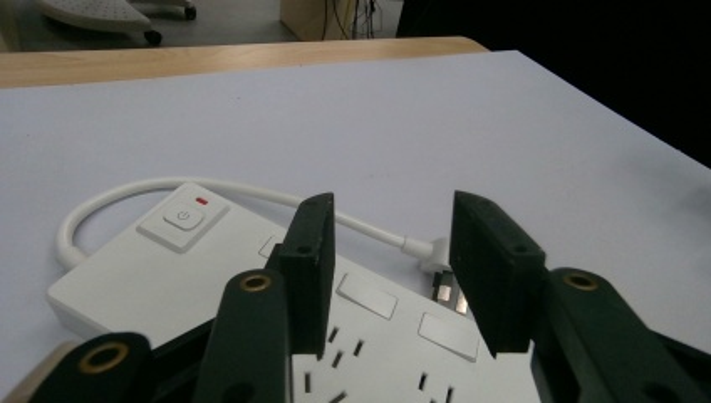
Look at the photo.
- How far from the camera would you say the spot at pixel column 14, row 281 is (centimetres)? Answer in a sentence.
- The estimated depth of the spot at pixel column 14, row 281 from the camera is 17 centimetres.
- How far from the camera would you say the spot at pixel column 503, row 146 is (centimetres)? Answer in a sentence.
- The estimated depth of the spot at pixel column 503, row 146 from the camera is 36 centimetres.
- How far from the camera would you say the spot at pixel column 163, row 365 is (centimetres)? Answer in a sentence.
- The estimated depth of the spot at pixel column 163, row 365 from the camera is 7 centimetres.
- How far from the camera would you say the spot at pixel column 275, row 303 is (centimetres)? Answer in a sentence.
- The estimated depth of the spot at pixel column 275, row 303 from the camera is 7 centimetres.
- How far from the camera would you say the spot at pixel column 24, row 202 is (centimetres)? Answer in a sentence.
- The estimated depth of the spot at pixel column 24, row 202 from the camera is 20 centimetres.
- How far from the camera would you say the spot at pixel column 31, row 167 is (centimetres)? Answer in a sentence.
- The estimated depth of the spot at pixel column 31, row 167 from the camera is 22 centimetres.
